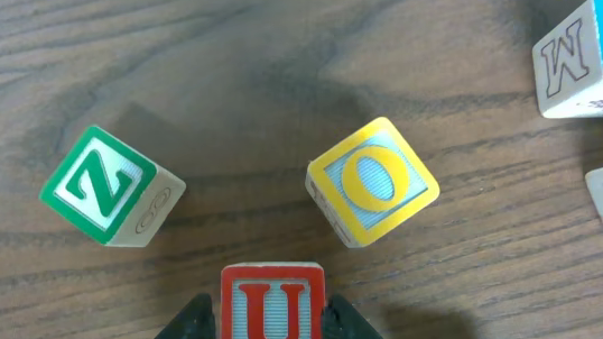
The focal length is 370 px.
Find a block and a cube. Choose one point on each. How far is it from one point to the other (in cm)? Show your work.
Block: at (111, 191), depth ≈ 11.4 cm
Cube: at (577, 52), depth ≈ 11.8 cm
Difference across the image ≈ 15.7 cm
Depth difference = 11.8 − 11.4 = 0.4 cm
Straight-line distance = √(difference across the image² + depth difference²) = √(15.7² + 0.4²) = 15.7 cm
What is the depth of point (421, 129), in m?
0.139
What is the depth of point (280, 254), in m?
0.136
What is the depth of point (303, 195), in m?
0.139
